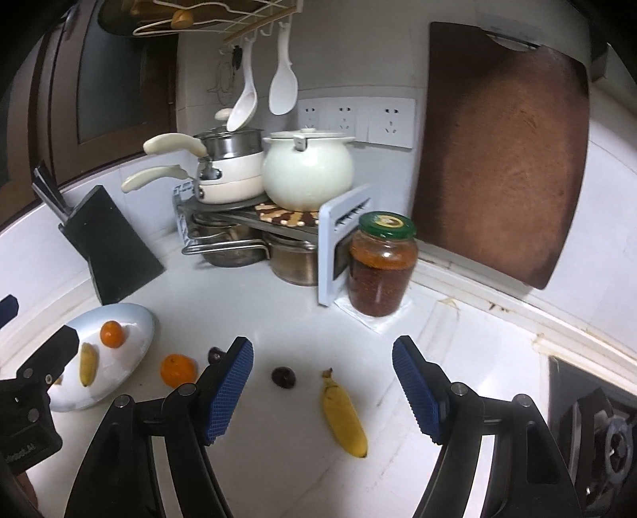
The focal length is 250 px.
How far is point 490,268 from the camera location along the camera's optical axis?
36.3 centimetres

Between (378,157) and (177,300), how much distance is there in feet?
1.49

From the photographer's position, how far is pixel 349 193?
346 mm

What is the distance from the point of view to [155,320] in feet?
1.15

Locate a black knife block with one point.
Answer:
(108,255)

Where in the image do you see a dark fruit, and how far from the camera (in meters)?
[284, 377], 0.264 meters

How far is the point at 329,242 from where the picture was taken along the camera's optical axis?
0.32m

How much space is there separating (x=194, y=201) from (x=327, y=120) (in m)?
0.32

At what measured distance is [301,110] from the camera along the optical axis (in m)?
0.44

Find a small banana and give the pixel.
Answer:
(88, 369)

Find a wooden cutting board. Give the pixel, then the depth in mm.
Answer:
(502, 152), 248 mm

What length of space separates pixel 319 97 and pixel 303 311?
1.366 ft

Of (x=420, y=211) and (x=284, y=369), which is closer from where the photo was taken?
(x=284, y=369)

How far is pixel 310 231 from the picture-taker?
34.1cm

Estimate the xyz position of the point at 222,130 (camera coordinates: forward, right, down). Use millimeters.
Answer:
(378, -187, -270)

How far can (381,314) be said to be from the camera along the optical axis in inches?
14.71

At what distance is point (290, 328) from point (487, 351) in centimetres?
31.5

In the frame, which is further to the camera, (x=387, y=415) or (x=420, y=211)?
(x=420, y=211)

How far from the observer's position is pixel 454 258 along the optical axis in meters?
0.40

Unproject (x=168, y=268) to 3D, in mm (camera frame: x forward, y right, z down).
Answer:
(485, -352, -12)

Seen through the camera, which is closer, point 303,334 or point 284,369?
point 284,369

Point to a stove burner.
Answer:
[613, 442]

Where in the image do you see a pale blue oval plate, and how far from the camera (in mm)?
[135,339], 303 mm
